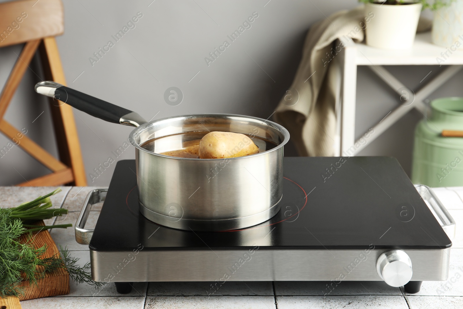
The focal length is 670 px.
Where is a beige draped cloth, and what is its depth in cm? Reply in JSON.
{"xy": [319, 83], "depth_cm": 138.0}
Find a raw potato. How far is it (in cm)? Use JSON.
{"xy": [226, 145], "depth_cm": 74.6}
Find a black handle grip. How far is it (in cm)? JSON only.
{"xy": [91, 104], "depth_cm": 83.6}
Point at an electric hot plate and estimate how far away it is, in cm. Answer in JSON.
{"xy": [287, 243], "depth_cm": 70.1}
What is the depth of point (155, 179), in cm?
72.1
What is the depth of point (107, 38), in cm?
147.1
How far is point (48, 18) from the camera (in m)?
1.35
